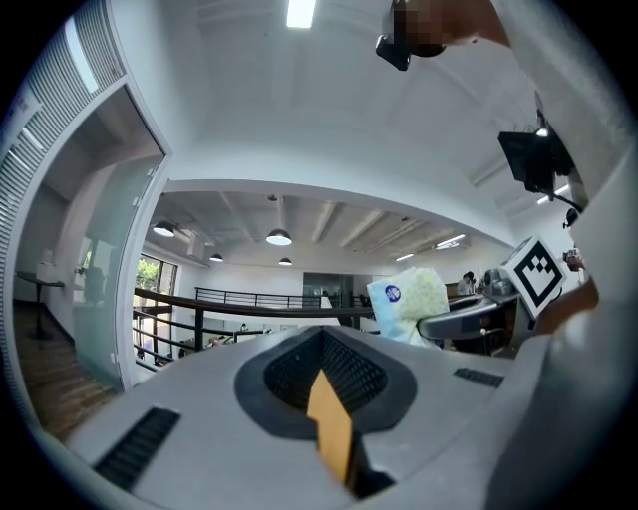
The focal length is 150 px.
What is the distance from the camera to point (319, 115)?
163.2 cm

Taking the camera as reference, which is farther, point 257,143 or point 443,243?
point 443,243

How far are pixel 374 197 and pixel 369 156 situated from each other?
626mm

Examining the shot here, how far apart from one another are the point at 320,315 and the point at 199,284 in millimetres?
6527

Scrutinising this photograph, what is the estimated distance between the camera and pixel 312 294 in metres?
6.36

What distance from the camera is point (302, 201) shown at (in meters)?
3.89

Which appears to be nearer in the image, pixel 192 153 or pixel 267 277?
pixel 192 153

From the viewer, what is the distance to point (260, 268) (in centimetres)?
607.0

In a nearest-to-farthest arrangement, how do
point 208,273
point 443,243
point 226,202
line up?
1. point 226,202
2. point 443,243
3. point 208,273

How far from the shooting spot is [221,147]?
126.2 centimetres

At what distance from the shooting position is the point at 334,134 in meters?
1.58

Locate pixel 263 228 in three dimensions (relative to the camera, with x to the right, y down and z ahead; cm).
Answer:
(-194.5, -87.7, 510.2)

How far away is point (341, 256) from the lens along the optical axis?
686.6cm

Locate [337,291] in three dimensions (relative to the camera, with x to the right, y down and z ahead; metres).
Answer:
(0.830, 1.704, 6.599)

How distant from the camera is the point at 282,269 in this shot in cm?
628.0

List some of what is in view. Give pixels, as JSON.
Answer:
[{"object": "packet", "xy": [409, 298]}]

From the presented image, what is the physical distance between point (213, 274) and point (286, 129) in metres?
6.15

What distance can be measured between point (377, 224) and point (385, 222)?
0.27 meters
